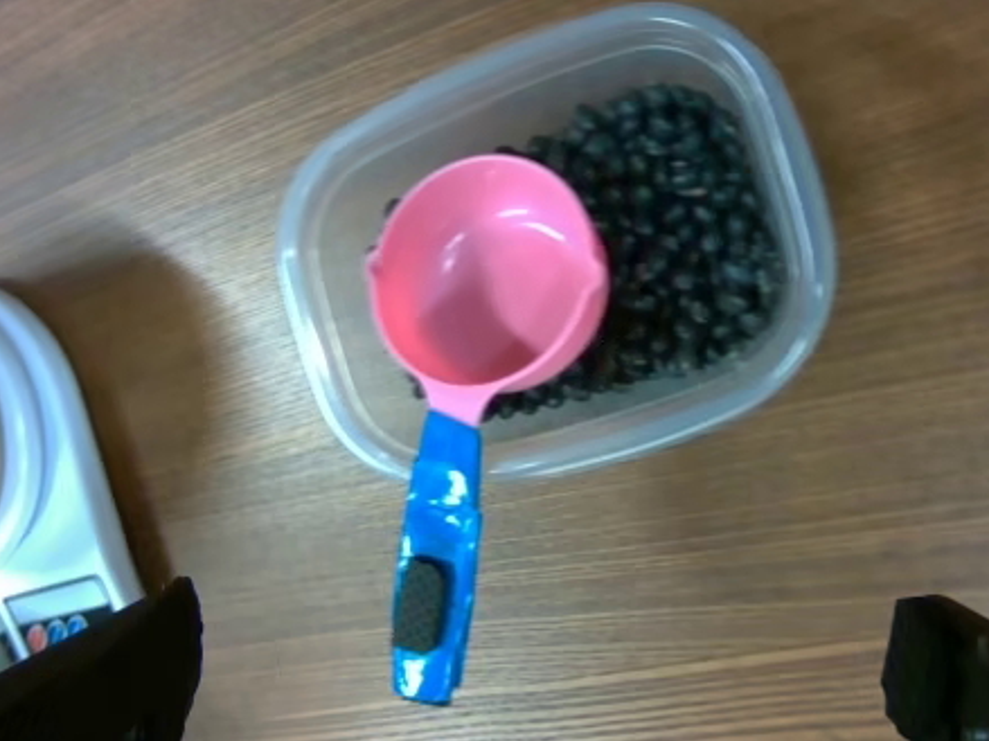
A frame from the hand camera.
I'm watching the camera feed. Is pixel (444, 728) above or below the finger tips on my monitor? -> Below.
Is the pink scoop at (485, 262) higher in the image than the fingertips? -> Yes.
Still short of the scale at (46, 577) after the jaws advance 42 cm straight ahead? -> No.
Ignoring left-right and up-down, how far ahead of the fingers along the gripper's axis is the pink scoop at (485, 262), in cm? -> 16.7 cm.
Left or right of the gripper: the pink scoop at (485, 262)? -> Left.
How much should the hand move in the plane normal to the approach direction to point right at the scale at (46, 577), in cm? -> 24.6 cm to the left, then 16.8 cm down.
